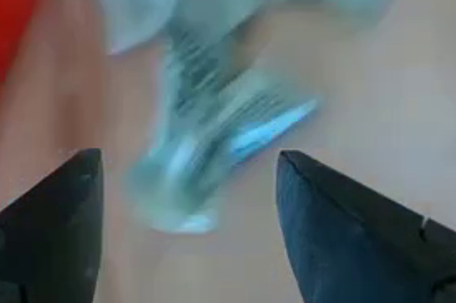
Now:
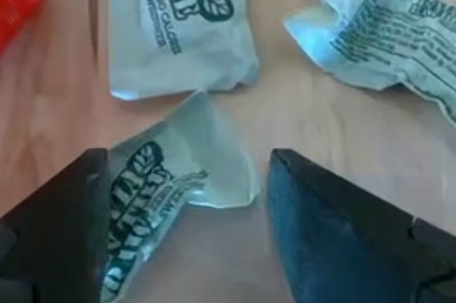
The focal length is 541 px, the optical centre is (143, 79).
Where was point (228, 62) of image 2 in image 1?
[184, 6]
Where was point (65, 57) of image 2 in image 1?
[80, 33]
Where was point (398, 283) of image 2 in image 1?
on the gripper
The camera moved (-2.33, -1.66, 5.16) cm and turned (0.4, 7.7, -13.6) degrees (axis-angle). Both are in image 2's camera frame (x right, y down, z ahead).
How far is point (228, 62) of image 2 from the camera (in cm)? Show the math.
Same point in image 1: (184, 6)
Lens distortion: small
Corrected for the turn = (184, 6) rotated by (-0.4, -7.7, 13.6) degrees = (127, 13)
Parallax in x = 127 - 228 = -101 px
Pixels from centre = 127 - 143 = -16 px
Depth = (focal length * move right - pixels from centre * move ahead) / parallax = (541 * (-2.33) - (-16) * 5.16) / (-101) = (-1260.53 - (-82.56)) / (-101) = -1177.97 / (-101) = 11.7 cm
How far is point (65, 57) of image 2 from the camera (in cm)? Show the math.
Same point in image 1: (80, 33)
Lens distortion: small
Corrected for the turn = (80, 33) rotated by (-0.4, -7.7, 13.6) degrees = (18, 13)
Parallax in x = 18 - 65 = -47 px
Pixels from centre = 18 - 143 = -125 px
Depth = (focal length * move right - pixels from centre * move ahead) / parallax = (541 * (-2.33) - (-125) * 5.16) / (-47) = (-1260.53 - (-645)) / (-47) = -615.53 / (-47) = 13.1 cm
